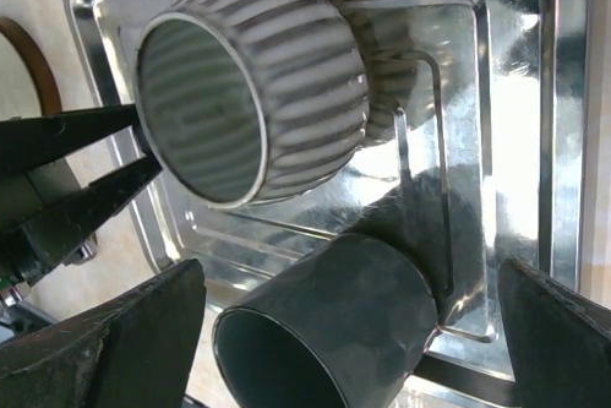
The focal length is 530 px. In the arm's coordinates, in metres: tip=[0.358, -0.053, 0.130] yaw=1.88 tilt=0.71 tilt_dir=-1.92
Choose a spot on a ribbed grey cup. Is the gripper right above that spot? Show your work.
Ribbed grey cup: pixel (251, 66)
Spot straight below the gripper: (498, 150)
Error right in the image ≈ -0.074 m
Error up in the image ≈ 0.040 m
Image right, in the arm's axes = (cos(yaw), sin(yaw)) = (cos(1.88), sin(1.88)) = (-0.304, 0.953)
Image up, in the arm's axes = (-sin(yaw), cos(yaw)) = (-0.953, -0.304)
Move = error right × image right + error up × image up = -0.074 × (-0.304, 0.953) + 0.040 × (-0.953, -0.304) = (-0.016, -0.083) m
New position = tip + move = (0.358, -0.053) + (-0.016, -0.083) = (0.342, -0.136) m
Length of the move = √((-0.016)² + (-0.083)²) = 0.085 m
Lined up (within 0.02 m)? 0.085 ≥ 0.02, so no
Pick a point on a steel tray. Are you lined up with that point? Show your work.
Steel tray: pixel (463, 189)
Spot straight below the gripper: (498, 150)
Error right in the image ≈ -0.015 m
Error up in the image ≈ -0.024 m
Image right, in the arm's axes = (cos(yaw), sin(yaw)) = (cos(1.88), sin(1.88)) = (-0.304, 0.953)
Image up, in the arm's axes = (-sin(yaw), cos(yaw)) = (-0.953, -0.304)
Move = error right × image right + error up × image up = -0.015 × (-0.304, 0.953) + (-0.024) × (-0.953, -0.304) = (0.027, -0.007) m
New position = tip + move = (0.358, -0.053) + (0.027, -0.007) = (0.385, -0.060) m
Length of the move = √(0.027² + (-0.007)²) = 0.028 m
Lined up (within 0.02 m)? 0.028 ≥ 0.02, so no
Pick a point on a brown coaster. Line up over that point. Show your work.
Brown coaster: pixel (3, 23)
Spot straight below the gripper: (498, 150)
Error right in the image ≈ -0.429 m
Error up in the image ≈ 0.017 m
Image right, in the arm's axes = (cos(yaw), sin(yaw)) = (cos(1.88), sin(1.88)) = (-0.304, 0.953)
Image up, in the arm's axes = (-sin(yaw), cos(yaw)) = (-0.953, -0.304)
Move = error right × image right + error up × image up = -0.429 × (-0.304, 0.953) + 0.017 × (-0.953, -0.304) = (0.114, -0.414) m
New position = tip + move = (0.358, -0.053) + (0.114, -0.414) = (0.472, -0.467) m
Length of the move = √(0.114² + (-0.414)²) = 0.429 m
Lined up already (within 0.02 m)? 0.429 ≥ 0.02, so no
